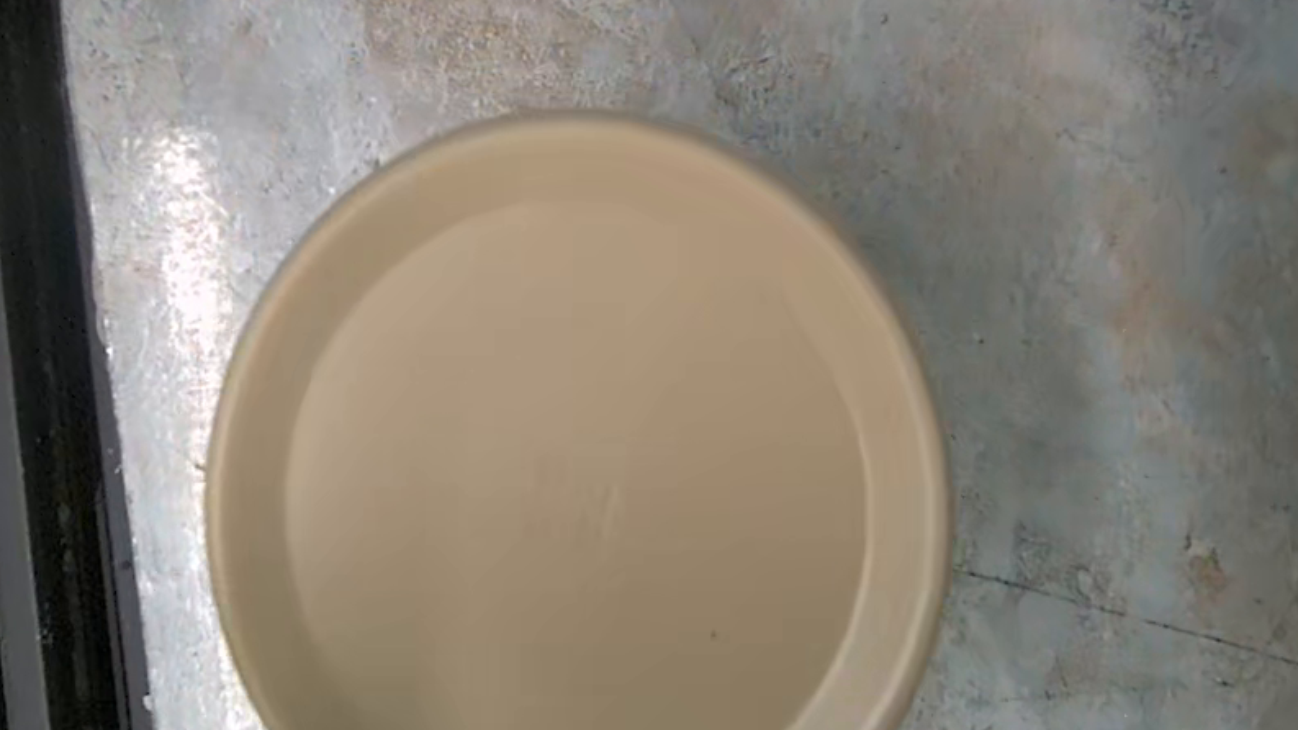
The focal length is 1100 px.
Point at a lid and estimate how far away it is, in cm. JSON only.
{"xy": [572, 457], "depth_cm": 12.3}
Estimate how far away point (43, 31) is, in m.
0.238
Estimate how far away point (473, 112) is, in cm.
23.1
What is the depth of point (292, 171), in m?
0.234
